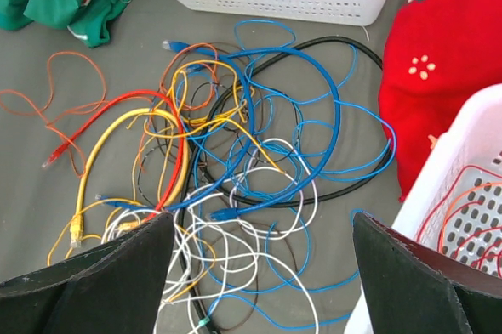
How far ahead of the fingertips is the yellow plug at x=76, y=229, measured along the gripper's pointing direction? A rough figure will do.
about 145mm

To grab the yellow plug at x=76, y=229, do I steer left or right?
left

